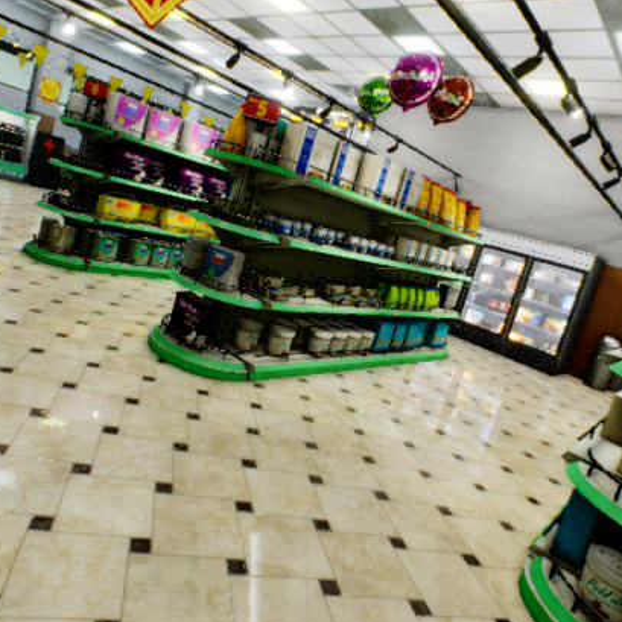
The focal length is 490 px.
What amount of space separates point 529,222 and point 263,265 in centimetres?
733

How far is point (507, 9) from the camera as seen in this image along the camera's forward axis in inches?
248

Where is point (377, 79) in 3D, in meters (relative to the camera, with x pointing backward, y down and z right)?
(-6.07, -3.02, 0.87)

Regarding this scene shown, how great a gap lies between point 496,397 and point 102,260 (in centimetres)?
564

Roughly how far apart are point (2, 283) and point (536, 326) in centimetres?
862

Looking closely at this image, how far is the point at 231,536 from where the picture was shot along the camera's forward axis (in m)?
2.52

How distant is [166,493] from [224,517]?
1.10 feet

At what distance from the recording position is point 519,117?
33.5 ft

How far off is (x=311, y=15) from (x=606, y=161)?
5639 mm

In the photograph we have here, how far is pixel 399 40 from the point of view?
8.30 meters

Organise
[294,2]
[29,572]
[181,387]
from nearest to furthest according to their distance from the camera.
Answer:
[29,572] < [181,387] < [294,2]

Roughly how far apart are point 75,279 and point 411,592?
5.27 meters

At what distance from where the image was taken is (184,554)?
7.58 feet

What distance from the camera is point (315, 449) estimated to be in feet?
12.0

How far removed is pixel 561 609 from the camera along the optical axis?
2.52 m

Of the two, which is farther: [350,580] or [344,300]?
[344,300]

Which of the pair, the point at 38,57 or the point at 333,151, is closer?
the point at 333,151

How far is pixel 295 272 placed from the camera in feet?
17.6

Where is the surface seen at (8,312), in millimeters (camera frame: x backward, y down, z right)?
(-4406, -3, -2745)

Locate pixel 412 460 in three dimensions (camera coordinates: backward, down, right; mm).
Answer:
(-3958, 1147, 798)

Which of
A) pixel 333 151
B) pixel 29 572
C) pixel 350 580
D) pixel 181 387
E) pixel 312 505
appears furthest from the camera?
pixel 333 151

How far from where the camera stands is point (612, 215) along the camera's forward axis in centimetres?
916

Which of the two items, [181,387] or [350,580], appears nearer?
[350,580]
